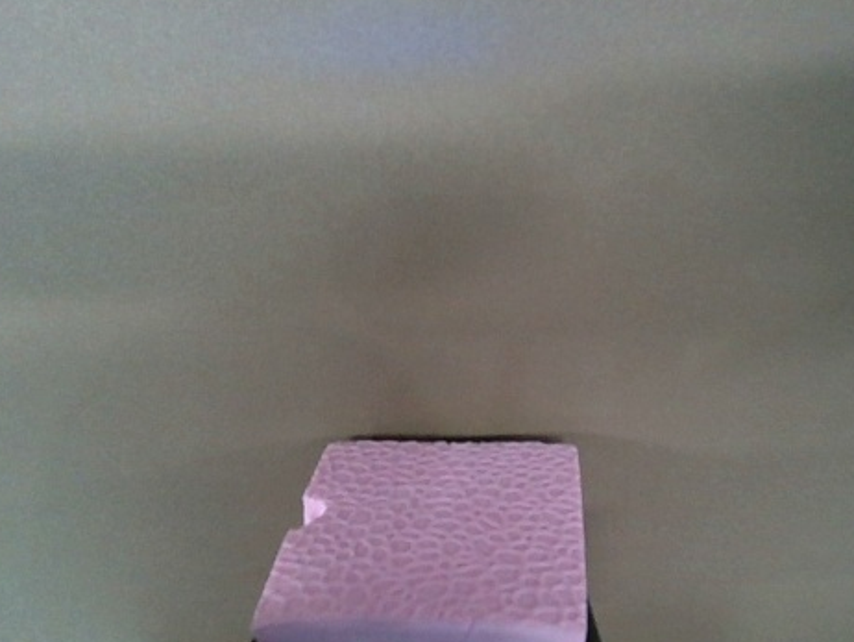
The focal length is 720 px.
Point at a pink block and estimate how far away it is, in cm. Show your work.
Location: (420, 613)
Endpoints: (254, 629), (585, 629)
Span in pixels = 585 - 254 = 331 px
Real span ≈ 5.4 cm
Depth = focal length × real span / span in pixels = 720 × 5.4 / 331 = 11.7 cm
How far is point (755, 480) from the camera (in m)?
0.178
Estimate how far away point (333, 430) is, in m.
0.174
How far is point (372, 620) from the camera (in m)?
0.115
